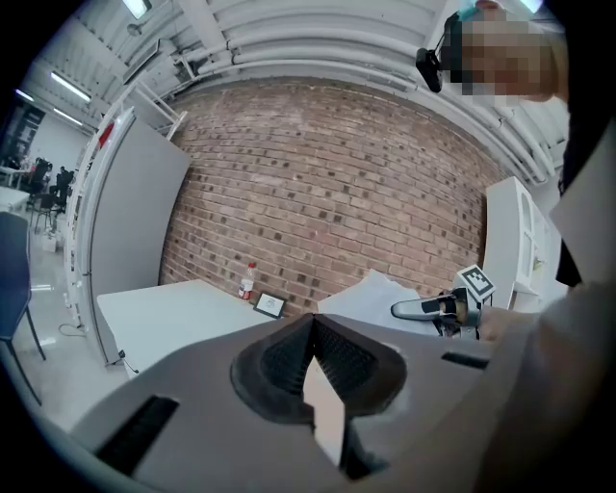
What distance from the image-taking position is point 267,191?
0.78m

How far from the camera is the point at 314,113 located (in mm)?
794

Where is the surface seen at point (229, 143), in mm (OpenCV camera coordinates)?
(-565, -704, 818)

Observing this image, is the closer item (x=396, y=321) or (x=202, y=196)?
(x=396, y=321)

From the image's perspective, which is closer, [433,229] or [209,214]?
[433,229]

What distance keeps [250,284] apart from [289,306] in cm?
23.6

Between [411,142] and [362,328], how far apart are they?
1.19 metres

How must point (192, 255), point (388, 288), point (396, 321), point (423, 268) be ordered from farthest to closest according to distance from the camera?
1. point (192, 255)
2. point (423, 268)
3. point (388, 288)
4. point (396, 321)

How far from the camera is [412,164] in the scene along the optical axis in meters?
0.74

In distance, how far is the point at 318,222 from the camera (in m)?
0.75

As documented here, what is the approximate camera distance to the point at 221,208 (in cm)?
79.3

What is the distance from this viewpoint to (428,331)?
177mm

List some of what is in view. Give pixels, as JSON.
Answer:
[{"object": "paper", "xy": [371, 294]}]

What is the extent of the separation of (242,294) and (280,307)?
0.21 metres

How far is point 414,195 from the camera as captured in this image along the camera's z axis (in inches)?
28.63

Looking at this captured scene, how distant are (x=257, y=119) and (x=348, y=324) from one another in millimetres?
1262

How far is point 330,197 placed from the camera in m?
0.76

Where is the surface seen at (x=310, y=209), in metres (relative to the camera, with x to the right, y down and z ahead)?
(0.001, -0.187, 0.759)
